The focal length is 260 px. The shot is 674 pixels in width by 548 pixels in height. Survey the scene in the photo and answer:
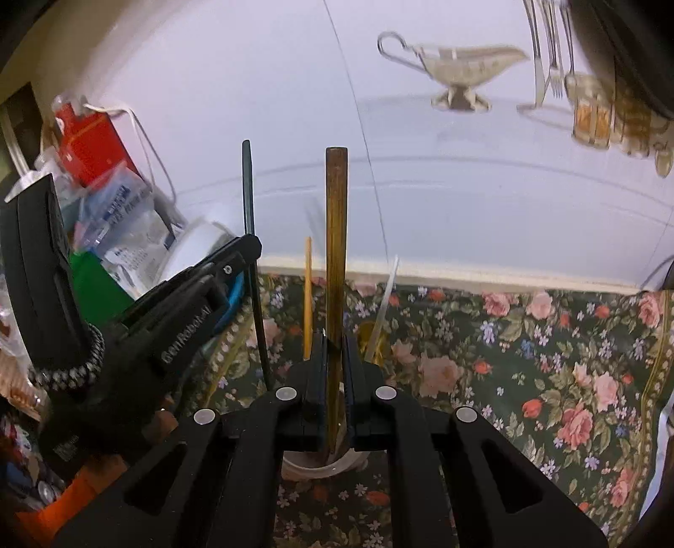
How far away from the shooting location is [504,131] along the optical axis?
17.0 centimetres

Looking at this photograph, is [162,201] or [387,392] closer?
[387,392]

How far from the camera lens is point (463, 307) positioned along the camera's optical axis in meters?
0.318

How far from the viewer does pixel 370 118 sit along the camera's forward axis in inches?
8.39

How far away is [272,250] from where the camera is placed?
42.3cm

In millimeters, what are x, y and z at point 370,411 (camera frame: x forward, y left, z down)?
(75, -13, 43)

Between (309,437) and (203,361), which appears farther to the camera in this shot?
(203,361)

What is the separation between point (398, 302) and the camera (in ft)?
1.184

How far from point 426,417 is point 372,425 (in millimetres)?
18

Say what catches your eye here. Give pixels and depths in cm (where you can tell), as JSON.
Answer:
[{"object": "wooden chopstick", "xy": [336, 261]}, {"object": "white cup", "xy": [326, 470], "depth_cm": 16.4}]

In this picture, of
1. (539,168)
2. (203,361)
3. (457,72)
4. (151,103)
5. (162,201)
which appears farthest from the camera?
(162,201)

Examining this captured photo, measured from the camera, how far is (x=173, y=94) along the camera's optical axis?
9.12 inches

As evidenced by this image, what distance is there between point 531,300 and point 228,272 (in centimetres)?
36.0

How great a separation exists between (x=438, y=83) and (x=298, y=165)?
0.181 meters

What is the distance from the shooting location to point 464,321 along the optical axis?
30.8cm

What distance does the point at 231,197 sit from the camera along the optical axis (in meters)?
0.355

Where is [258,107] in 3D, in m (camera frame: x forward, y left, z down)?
(0.234, 0.078, -0.188)

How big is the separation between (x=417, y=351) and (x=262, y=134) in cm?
32.2
